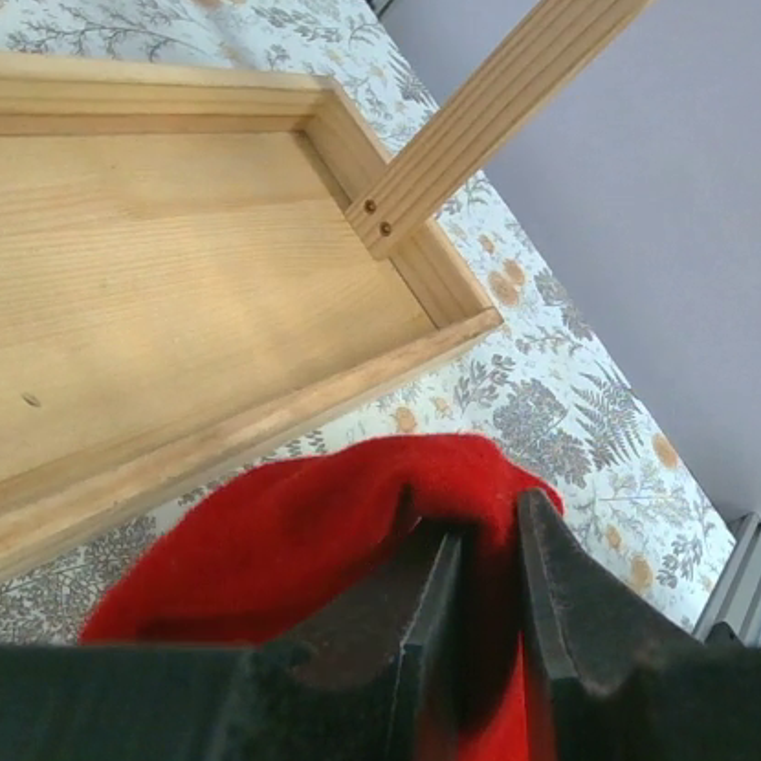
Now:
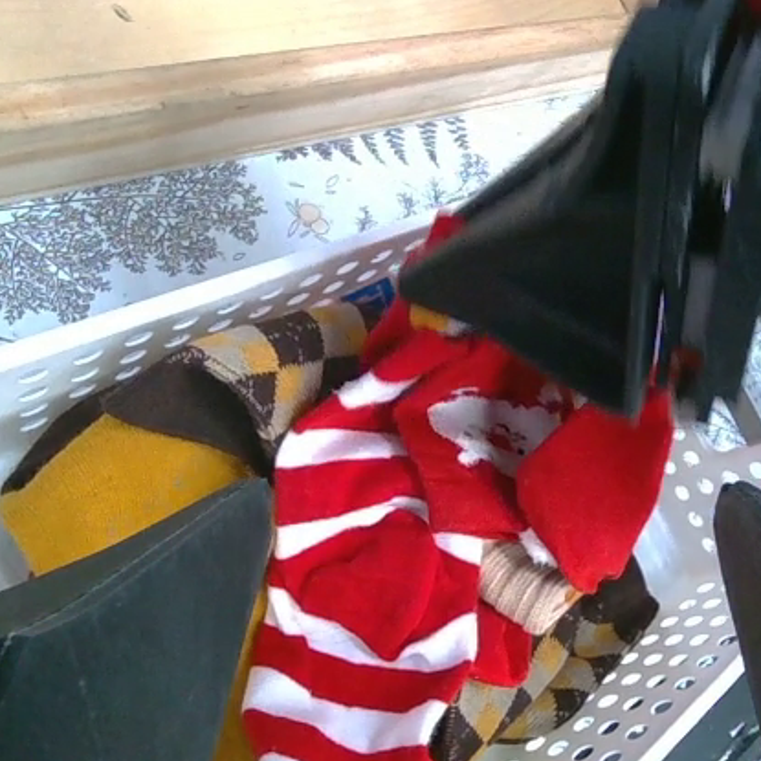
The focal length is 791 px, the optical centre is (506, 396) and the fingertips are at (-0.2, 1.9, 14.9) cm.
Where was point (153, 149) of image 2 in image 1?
[90, 532]
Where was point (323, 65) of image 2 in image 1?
[234, 433]
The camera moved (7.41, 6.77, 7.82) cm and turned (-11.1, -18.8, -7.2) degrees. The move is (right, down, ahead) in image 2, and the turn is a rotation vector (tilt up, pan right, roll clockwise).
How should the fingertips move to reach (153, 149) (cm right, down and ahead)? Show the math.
Match in image 1: (90, 532)
Lens distortion: small
With the camera's turn undone = (90, 532) rotated by (11.1, 18.8, 7.2) degrees = (381, 339)
Parallax in x = 381 − 153 = 228 px
Pixels from centre = 381 − 506 = -125 px
Depth = (focal length × move right − pixels from centre × move ahead) / parallax = (791 × 7.41 − (-125) × 7.82) / 228 = (5861.31 − (-977.5)) / 228 = 6838.81 / 228 = 30.0 cm
Right of the camera ≈ -13.6 cm
Down from the camera ≈ -9.5 cm
Offset = (right, down, depth) − fingertips = (-13.6, -9.5, 30.0) − (-0.2, 1.9, 14.9) = (-13.4, -11.4, 15.1) cm
If I closed now, would that point be between the fingertips? no
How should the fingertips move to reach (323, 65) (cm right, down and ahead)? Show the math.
Match in image 1: (234, 433)
Lens distortion: small
With the camera's turn undone = (234, 433) rotated by (11.1, 18.8, 7.2) degrees = (509, 263)
Parallax in y = 263 − 65 = 198 px
Pixels from centre = 263 − 396 = -133 px
Depth = (focal length × move down − pixels from centre × move ahead) / parallax = (791 × 6.77 − (-133) × 7.82) / 198 = (5355.07 − (-1040.06)) / 198 = 6395.13 / 198 = 32.3 cm
Right of the camera ≈ -7.5 cm
Down from the camera ≈ -13.7 cm
Offset = (right, down, depth) − fingertips = (-7.5, -13.7, 32.3) − (-0.2, 1.9, 14.9) = (-7.3, -15.6, 17.4) cm
If I closed now, would that point be between the fingertips? no
